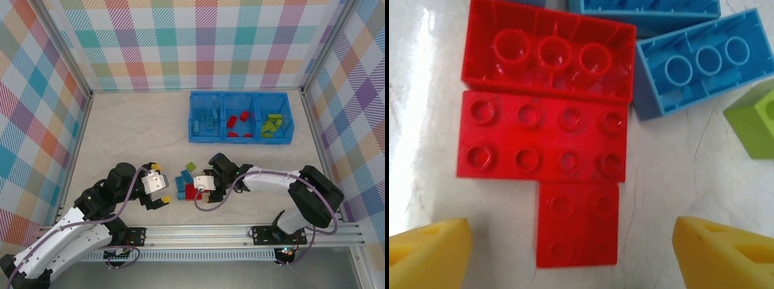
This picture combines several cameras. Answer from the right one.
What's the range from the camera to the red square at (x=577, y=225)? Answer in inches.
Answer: About 3.7 inches
